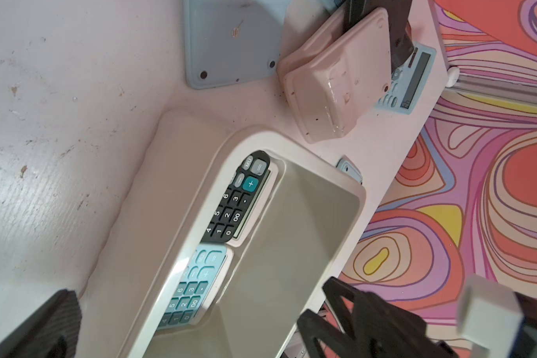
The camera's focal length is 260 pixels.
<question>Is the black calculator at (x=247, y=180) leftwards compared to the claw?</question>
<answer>no</answer>
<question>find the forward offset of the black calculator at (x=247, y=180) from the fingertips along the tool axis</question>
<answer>It's 20.5 centimeters.</answer>
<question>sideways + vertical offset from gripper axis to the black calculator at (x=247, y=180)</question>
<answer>The gripper should go 2.1 centimeters to the right and 7.5 centimeters down.</answer>
